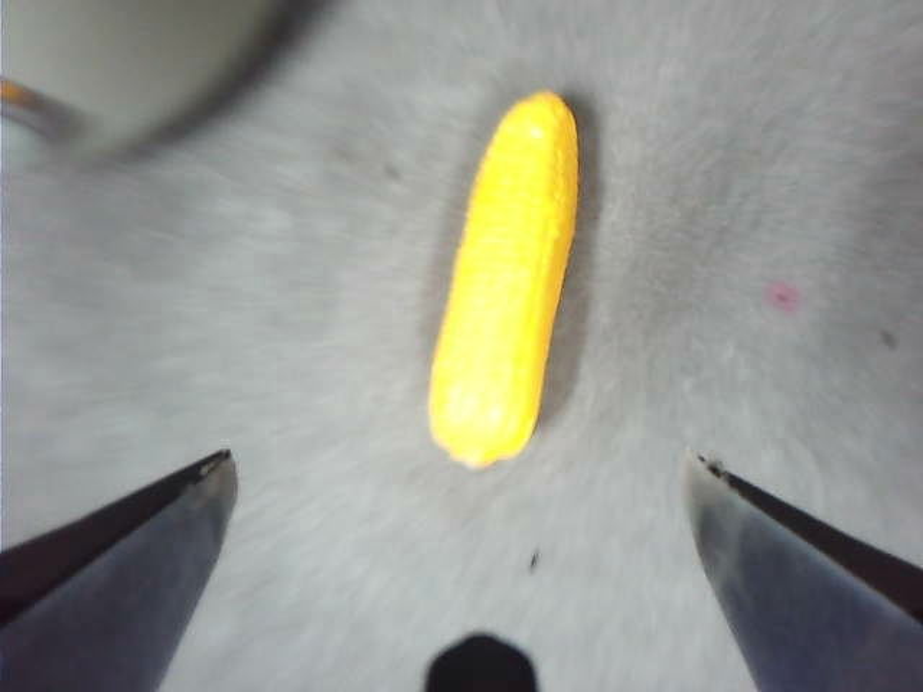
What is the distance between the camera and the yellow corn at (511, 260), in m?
~0.227m
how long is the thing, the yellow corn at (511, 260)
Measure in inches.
~5.5in
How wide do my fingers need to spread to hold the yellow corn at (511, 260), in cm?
~3.9cm
